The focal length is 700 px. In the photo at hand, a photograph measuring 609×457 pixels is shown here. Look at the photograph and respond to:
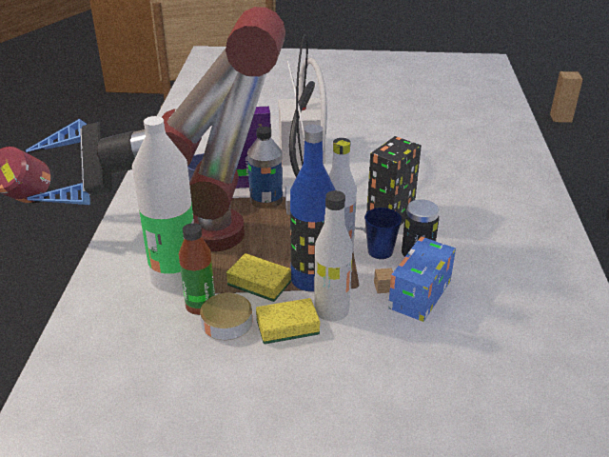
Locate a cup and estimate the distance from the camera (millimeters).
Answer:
(382, 237), 1270 millimeters

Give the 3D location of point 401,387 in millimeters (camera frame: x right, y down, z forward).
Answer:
(146, 241, 1053)

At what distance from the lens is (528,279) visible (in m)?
1.261

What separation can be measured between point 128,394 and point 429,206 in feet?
1.995

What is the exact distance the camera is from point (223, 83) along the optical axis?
1144 millimetres

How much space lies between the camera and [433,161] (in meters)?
1.606

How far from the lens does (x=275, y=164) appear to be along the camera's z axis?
1391 millimetres

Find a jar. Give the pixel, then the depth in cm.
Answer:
(420, 223), 124.6 cm

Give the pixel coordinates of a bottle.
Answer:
(195, 268)

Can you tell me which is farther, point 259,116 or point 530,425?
point 259,116

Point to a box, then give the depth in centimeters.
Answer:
[393,175], 130.2 centimeters

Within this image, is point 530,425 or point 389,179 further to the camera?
point 389,179

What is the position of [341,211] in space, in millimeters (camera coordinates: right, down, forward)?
(56, -25, 1064)

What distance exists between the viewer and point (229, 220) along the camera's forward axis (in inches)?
52.41

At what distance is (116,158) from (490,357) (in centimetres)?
72.8

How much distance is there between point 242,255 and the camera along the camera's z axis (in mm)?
1315

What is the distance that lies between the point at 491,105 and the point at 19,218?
1.854m

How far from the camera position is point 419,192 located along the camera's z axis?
1.497 metres

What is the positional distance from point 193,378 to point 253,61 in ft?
1.646

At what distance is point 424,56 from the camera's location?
212.0 centimetres

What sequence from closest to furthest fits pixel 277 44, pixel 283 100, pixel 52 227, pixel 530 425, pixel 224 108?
pixel 530 425 → pixel 277 44 → pixel 224 108 → pixel 283 100 → pixel 52 227
